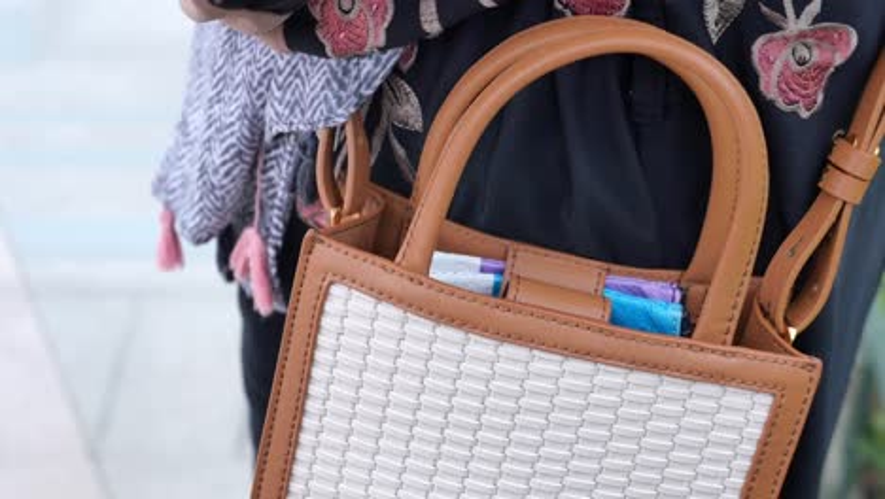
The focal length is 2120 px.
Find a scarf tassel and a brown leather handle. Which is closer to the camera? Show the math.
Scarf tassel: at (254, 269), depth ≈ 97.3 cm
Brown leather handle: at (723, 135), depth ≈ 84.0 cm
Comparison: 84.0 < 97.3
Answer: brown leather handle
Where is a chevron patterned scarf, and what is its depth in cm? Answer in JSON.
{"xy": [252, 148], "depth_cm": 95.4}
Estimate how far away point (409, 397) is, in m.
0.856
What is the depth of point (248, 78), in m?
0.930
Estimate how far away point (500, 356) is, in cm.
84.1
